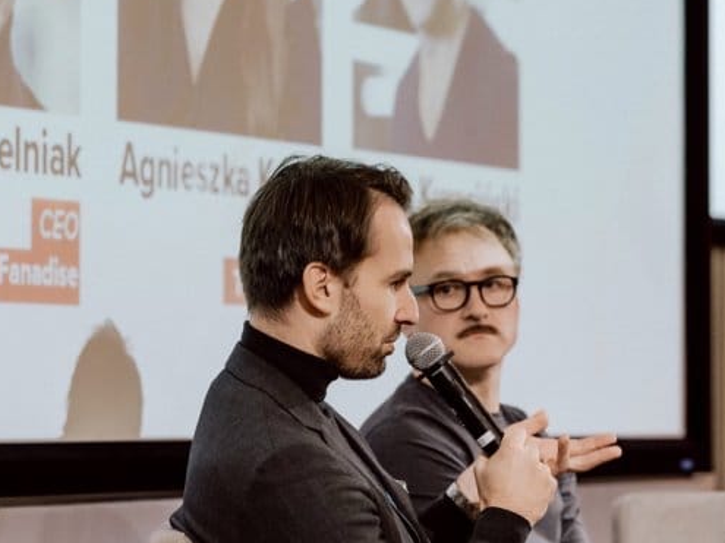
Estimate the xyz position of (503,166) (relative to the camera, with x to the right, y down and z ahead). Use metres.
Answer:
(0.30, -0.22, 9.10)

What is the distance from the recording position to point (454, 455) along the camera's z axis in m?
6.68

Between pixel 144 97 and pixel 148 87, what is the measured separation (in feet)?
0.09

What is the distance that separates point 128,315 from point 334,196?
2123mm

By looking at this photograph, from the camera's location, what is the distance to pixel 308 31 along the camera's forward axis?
26.7ft

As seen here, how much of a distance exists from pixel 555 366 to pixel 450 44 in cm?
87

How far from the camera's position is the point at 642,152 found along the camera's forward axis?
9957 mm

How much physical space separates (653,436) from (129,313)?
9.22 ft

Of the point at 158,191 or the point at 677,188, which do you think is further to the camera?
the point at 677,188

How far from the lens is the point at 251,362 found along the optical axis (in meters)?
5.30

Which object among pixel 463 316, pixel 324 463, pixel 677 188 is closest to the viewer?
pixel 324 463

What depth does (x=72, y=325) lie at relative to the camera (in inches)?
284

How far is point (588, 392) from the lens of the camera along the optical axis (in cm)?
955

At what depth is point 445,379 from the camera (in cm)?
566

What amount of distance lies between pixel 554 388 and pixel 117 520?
202cm

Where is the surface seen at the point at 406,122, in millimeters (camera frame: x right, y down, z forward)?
(88, -299, 8604)

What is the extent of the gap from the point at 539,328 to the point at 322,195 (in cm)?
395

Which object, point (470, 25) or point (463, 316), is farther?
point (470, 25)

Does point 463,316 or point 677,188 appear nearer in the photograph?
point 463,316

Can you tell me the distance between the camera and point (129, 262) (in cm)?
742

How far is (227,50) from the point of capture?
7789 mm

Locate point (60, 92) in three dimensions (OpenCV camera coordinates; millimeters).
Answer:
(-503, -298, 7178)

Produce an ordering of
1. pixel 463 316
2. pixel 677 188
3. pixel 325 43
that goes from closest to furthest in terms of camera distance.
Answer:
pixel 463 316
pixel 325 43
pixel 677 188
